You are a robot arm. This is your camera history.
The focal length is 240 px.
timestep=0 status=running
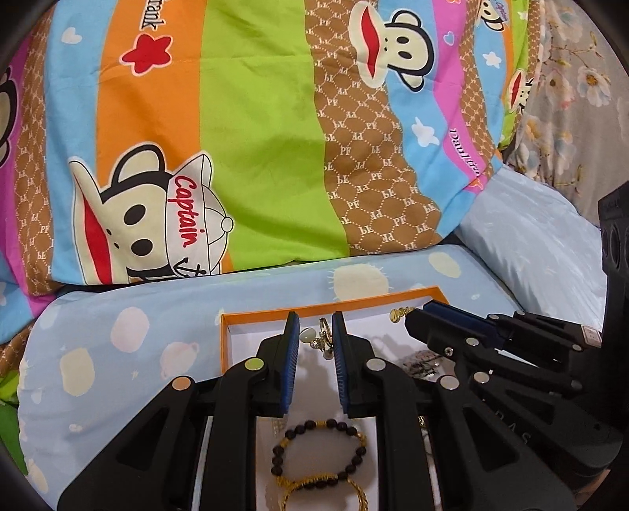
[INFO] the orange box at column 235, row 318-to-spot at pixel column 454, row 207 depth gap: 0.15 m
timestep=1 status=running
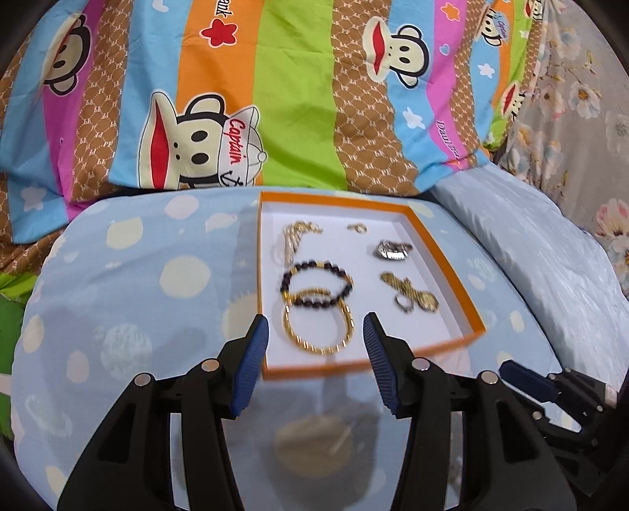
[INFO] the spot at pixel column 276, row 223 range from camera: 0.28 m
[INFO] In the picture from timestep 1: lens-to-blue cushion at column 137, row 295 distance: 0.17 m
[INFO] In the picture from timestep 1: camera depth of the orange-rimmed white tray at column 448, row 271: 0.25 m
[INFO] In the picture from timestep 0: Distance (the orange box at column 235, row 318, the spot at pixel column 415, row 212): 0.26 m
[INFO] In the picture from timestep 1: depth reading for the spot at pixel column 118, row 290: 0.17 m
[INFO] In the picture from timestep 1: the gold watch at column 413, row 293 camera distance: 0.24 m
